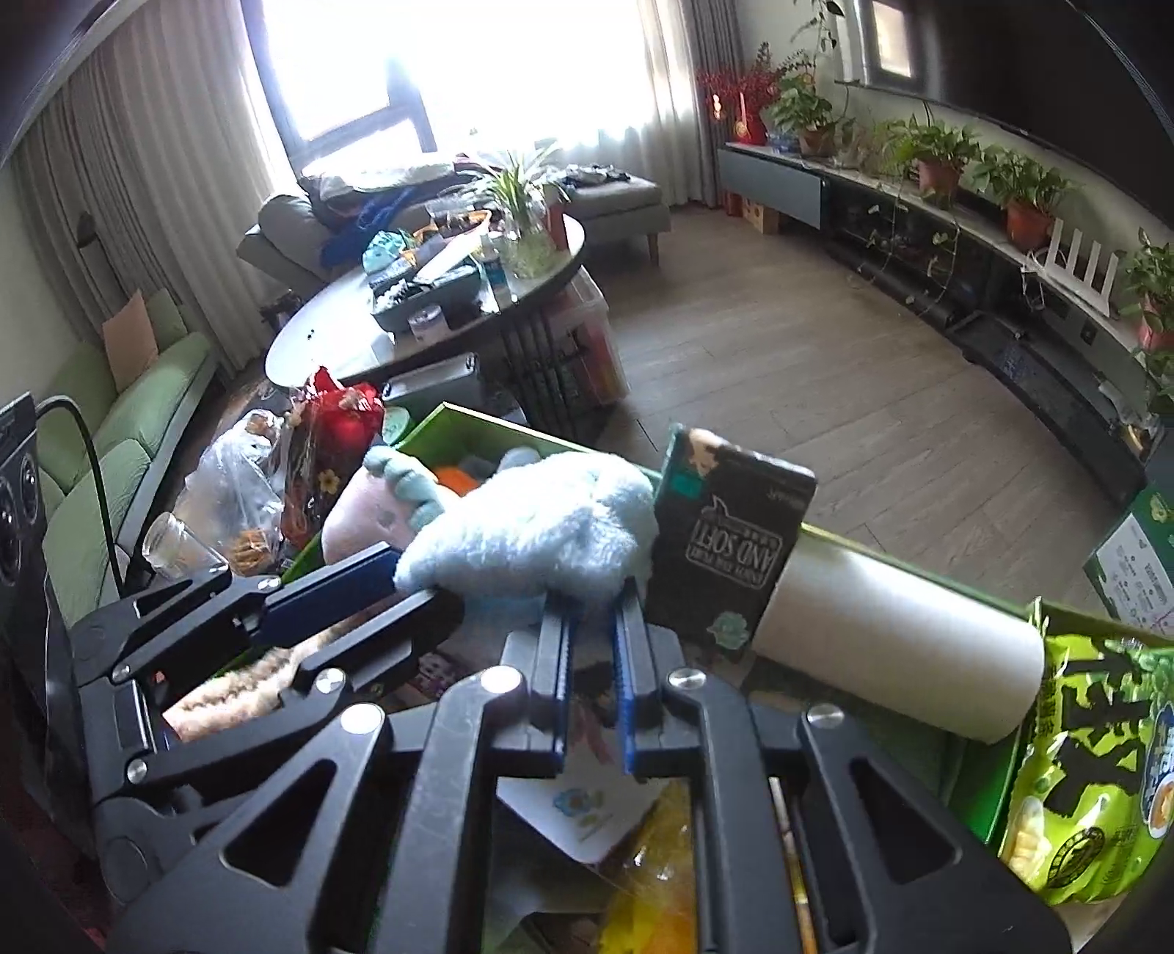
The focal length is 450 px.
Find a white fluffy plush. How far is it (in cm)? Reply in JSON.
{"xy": [569, 525], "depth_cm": 10.7}
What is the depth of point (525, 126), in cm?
164.8
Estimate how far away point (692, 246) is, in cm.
169.7
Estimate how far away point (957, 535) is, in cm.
68.6
